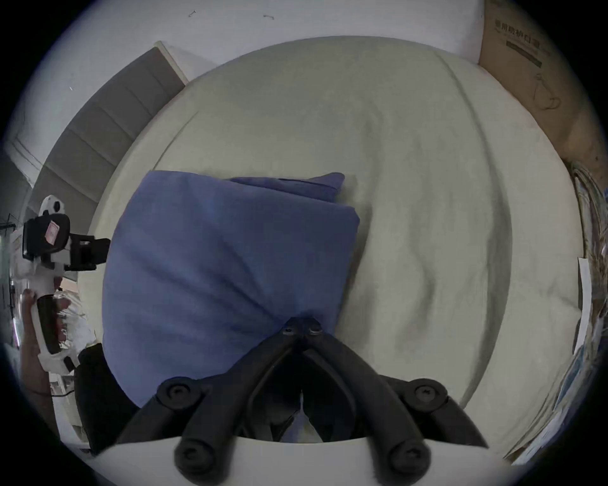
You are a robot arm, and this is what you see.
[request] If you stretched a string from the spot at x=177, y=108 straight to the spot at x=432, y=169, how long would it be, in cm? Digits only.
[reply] 66.1
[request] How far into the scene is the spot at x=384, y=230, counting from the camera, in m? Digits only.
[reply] 0.112
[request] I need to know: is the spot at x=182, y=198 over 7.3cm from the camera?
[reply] Yes
